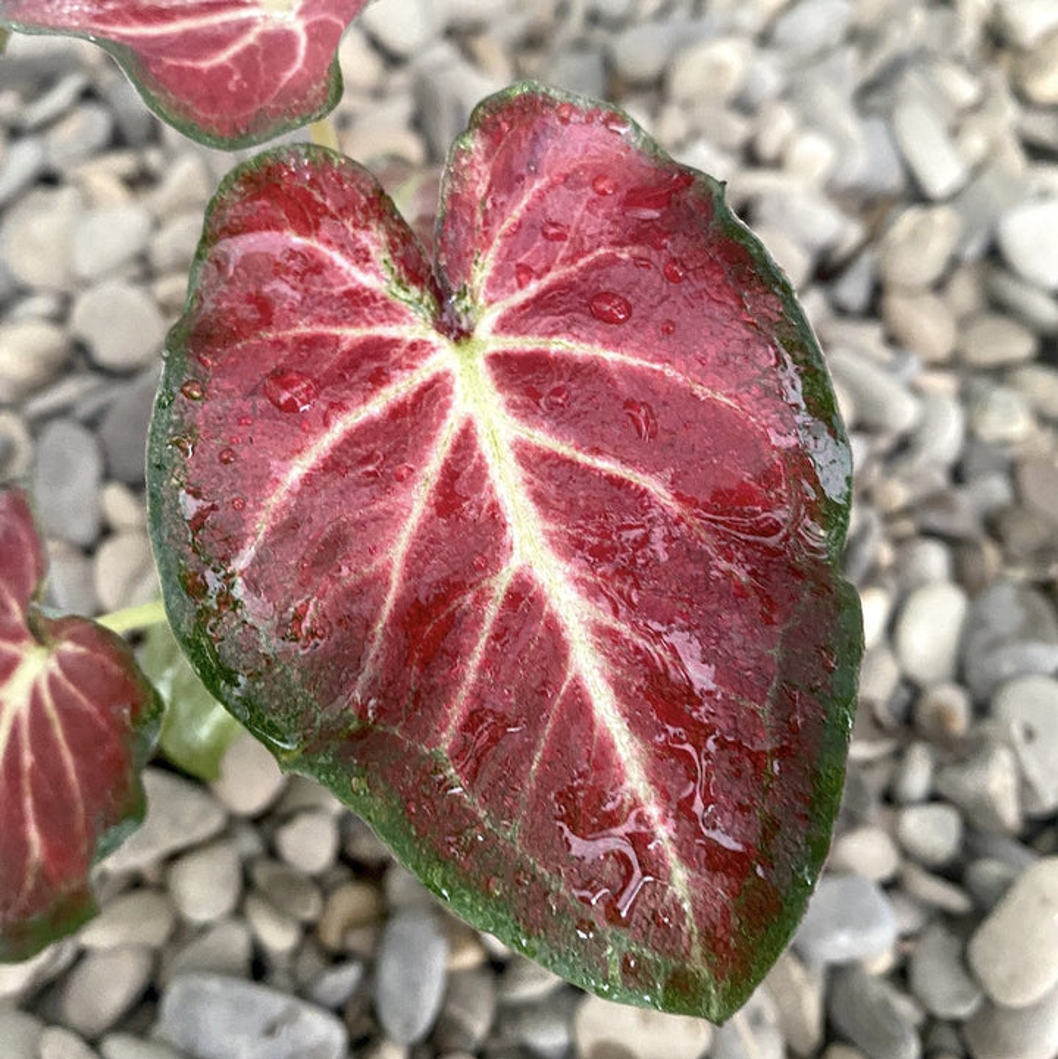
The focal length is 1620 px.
The real-world length of the gray pebble located at column 410, row 974 comes to approximately 1.1 inches.
The leaf stem located at column 134, row 617 is at a depth of 12.8 inches.
To fit around the leaf stem located at column 134, row 617, the fingers should spread 0.2 inches.
In camera coordinates, the gray pebble located at column 410, row 974 has a depth of 13.7 inches.
The estimated width of the caladium leaf located at column 523, row 541 is 4.4 inches.
The estimated width of the gray pebble located at column 410, row 974 is 0.6 inches.
The photo places the caladium leaf located at column 523, row 541 at a depth of 10.6 inches.
